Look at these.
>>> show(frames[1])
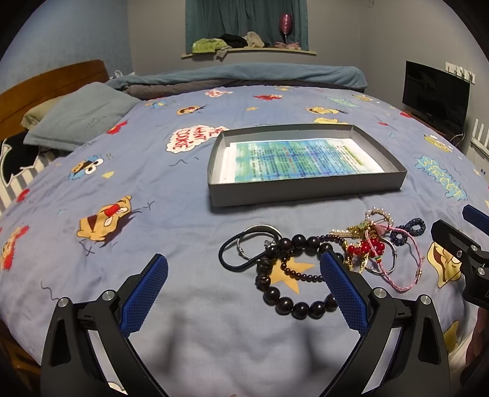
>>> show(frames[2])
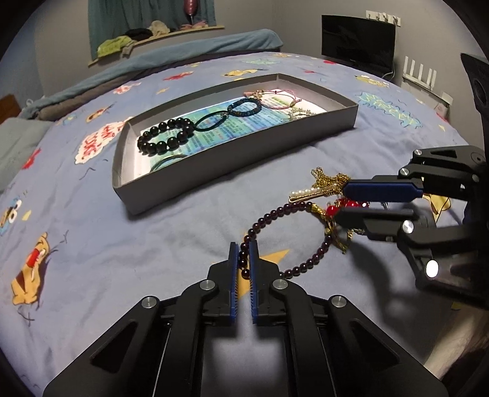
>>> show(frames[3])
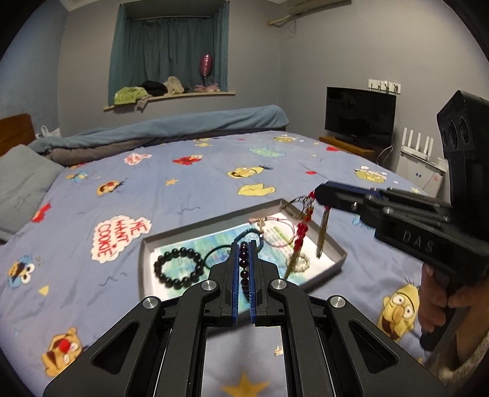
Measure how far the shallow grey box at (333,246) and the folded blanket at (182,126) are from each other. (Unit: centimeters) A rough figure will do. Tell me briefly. The distance is about 108cm.
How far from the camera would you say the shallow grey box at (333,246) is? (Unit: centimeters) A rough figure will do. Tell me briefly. I'd estimate 28cm.
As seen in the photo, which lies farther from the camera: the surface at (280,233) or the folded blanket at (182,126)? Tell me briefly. The folded blanket at (182,126) is further away.
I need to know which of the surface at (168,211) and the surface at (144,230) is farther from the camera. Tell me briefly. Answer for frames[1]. The surface at (168,211) is deeper.
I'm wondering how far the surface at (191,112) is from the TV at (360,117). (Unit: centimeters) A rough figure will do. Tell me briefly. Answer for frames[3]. Around 184cm, point to point.
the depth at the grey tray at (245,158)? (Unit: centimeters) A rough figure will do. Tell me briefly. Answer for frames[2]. 17cm, roughly.
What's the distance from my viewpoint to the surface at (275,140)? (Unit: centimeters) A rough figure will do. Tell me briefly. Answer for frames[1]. That's 38cm.
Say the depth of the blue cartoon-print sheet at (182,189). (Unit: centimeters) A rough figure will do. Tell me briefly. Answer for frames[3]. Depth: 54cm.
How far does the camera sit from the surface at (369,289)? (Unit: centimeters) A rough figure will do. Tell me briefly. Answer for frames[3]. It's 22cm away.
